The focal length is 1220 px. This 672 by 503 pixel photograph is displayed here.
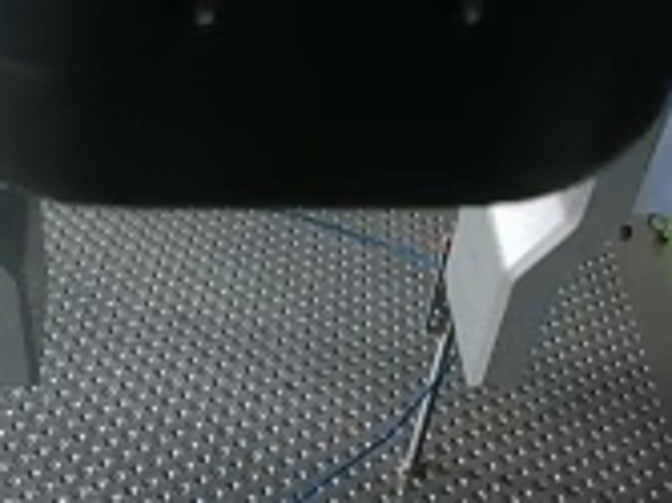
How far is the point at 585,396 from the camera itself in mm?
880

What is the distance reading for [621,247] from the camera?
1.08 m

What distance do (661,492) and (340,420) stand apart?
0.672ft

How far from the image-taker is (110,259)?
92.8cm

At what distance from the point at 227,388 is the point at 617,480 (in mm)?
255

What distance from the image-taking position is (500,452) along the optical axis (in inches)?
31.88

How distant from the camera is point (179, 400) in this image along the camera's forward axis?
79.5 centimetres

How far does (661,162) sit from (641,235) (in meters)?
0.20

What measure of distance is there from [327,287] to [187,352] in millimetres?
148

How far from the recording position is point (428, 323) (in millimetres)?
924

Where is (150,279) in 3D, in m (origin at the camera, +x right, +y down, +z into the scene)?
(-0.138, 0.021, 0.912)

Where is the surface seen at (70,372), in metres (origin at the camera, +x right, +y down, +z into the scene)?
(-0.176, 0.080, 0.799)

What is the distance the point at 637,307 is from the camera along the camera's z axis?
3.273 ft

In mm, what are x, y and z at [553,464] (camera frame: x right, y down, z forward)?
(138, 138, 809)

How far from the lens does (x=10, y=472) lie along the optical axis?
707mm

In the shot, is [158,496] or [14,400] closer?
[158,496]

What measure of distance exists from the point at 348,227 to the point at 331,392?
8.97 inches

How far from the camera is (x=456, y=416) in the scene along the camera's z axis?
83.5 cm

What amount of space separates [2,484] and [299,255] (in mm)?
354
